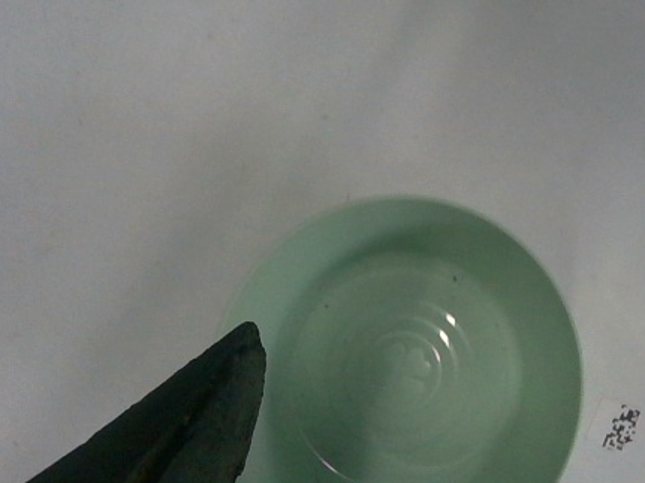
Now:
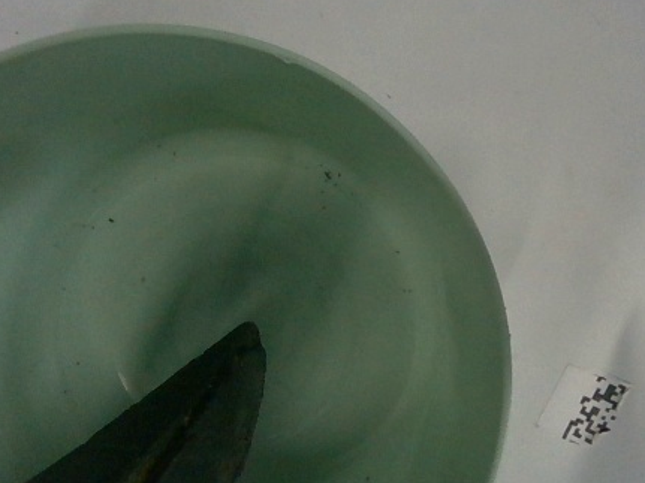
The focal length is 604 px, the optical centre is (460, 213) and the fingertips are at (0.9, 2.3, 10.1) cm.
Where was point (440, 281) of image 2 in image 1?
[528, 338]
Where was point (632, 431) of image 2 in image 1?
out of view
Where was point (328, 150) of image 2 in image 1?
[458, 262]
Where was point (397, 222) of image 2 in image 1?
[500, 304]
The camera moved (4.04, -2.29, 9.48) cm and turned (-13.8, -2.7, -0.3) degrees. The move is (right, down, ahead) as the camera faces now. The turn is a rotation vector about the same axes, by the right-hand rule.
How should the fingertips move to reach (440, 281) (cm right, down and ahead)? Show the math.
Same point in image 1: (528, 338)
Lens distortion: small
With the camera's turn undone = (528, 338) rotated by (13.8, 2.7, 0.3) degrees = (555, 191)
Shift in x = 555 - 440 = 115 px
Pixels from centre = 555 - 460 = 95 px
Depth = (focal length * move right - pixels from centre * move ahead) / shift = (604 * 4.04 - 95 * 9.48) / 115 = (2440.16 - 900.6) / 115 = 1539.56 / 115 = 13.4 cm
Right of the camera = (x - centre x) * depth / focal length = (440 - 460) * 13.4 / 604 = -0.4 cm
Down from the camera = (y - centre y) * depth / focal length = (281 - 213) * 13.4 / 604 = 1.5 cm
From the fingertips = (right, down, depth) - fingertips = (-0.4, 1.5, 13.4) - (0.9, 2.3, 10.1) = (-1.3, -0.8, 3.3) cm
If I closed now, would that point be between the fingertips? no
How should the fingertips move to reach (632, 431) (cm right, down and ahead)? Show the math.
Same point in image 1: out of view, so can't triangulate
Estimated depth ~ 15.0 cm
Right of the camera = (x - centre x) * depth / focal length = (632 - 460) * 15.0 / 604 = 4.3 cm
Down from the camera = (y - centre y) * depth / focal length = (431 - 213) * 15.0 / 604 = 5.4 cm
From the fingertips = (right, down, depth) - fingertips = (4.3, 5.4, 15.0) - (0.9, 2.3, 10.1) = (3.4, 3.1, 4.9) cm
If I closed now, would that point be between the fingertips? no
